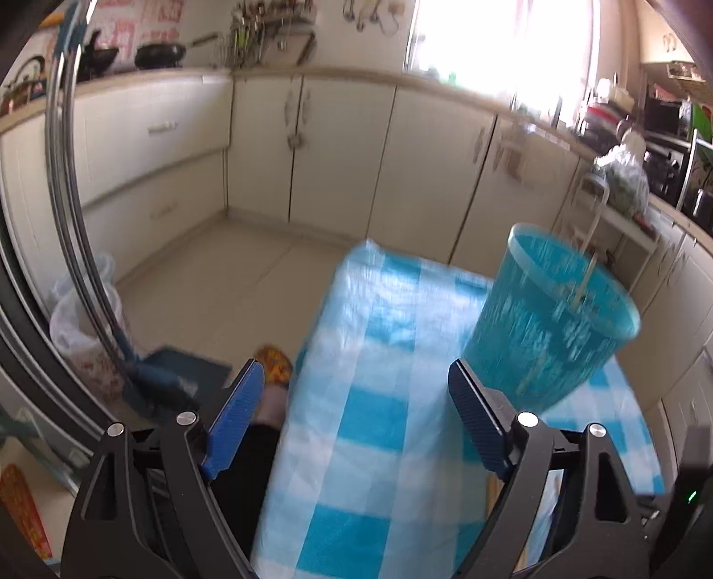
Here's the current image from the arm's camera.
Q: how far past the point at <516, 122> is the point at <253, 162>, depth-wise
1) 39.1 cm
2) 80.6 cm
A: 1
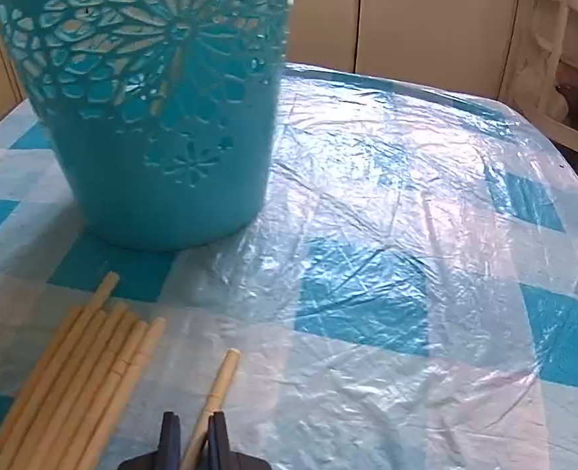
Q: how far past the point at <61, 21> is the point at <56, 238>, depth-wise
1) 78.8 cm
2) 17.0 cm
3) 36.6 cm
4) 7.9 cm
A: 4
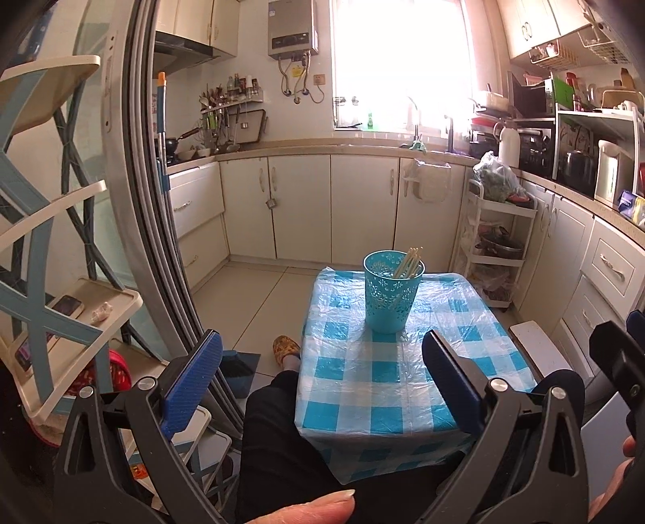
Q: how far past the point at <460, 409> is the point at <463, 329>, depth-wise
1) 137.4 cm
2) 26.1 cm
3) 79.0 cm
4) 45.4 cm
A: 4
